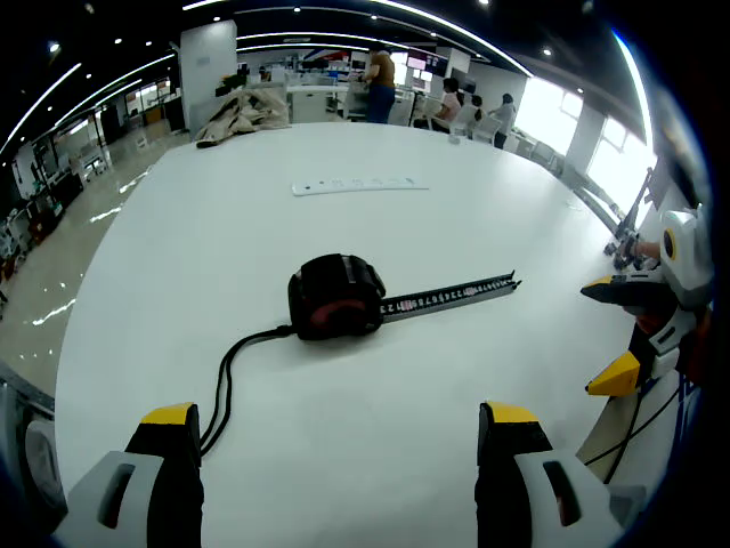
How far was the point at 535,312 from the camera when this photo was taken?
0.991 feet

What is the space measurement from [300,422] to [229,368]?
8.9cm

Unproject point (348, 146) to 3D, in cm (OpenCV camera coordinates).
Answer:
(-0.6, -41.1, 61.7)

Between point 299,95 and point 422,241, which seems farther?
point 299,95

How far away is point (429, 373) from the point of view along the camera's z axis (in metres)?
0.233

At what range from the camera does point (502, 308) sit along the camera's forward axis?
298 mm

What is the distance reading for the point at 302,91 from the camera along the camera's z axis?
223.3 cm

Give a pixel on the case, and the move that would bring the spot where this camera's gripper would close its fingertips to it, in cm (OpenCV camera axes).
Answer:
(337, 297), offset (-1.4, -5.2, 7.5)

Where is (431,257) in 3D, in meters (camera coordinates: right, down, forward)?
(0.120, -0.047, 0.344)

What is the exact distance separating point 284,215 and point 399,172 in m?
0.314

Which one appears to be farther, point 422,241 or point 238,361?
point 422,241

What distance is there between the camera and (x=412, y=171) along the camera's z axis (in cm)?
54.3

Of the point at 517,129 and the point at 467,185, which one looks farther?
the point at 517,129

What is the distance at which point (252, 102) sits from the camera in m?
0.777

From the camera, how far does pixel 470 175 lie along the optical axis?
2.023ft

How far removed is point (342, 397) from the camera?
21.1cm

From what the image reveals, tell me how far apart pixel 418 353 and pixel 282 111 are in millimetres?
988

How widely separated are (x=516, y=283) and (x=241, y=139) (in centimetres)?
85.8
